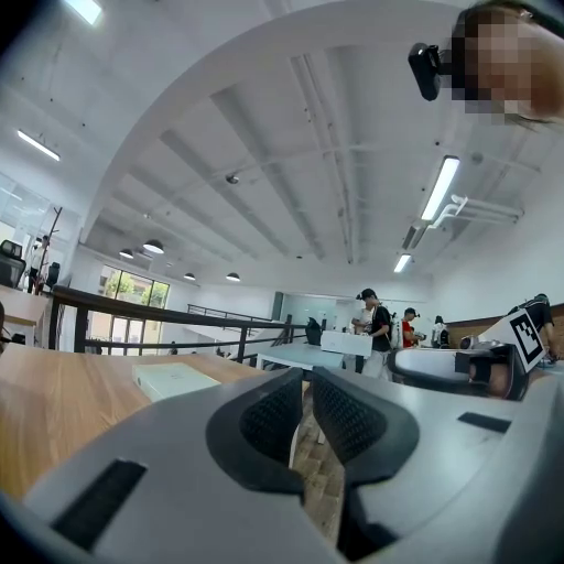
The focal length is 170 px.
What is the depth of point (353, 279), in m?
6.334
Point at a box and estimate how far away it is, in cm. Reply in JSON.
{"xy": [334, 342], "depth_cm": 214.9}
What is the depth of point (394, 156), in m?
2.013
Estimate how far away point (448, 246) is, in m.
3.548
